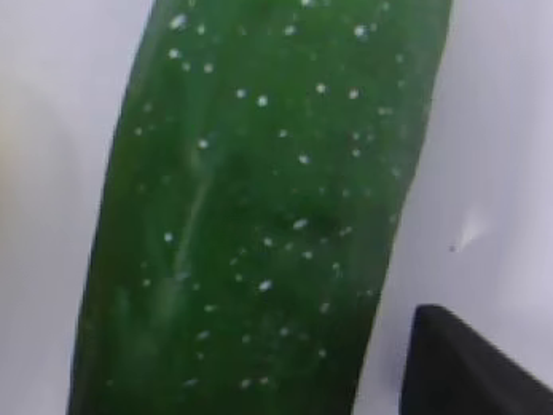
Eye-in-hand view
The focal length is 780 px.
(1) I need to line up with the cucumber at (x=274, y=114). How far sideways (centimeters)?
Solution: right 1.1 centimeters
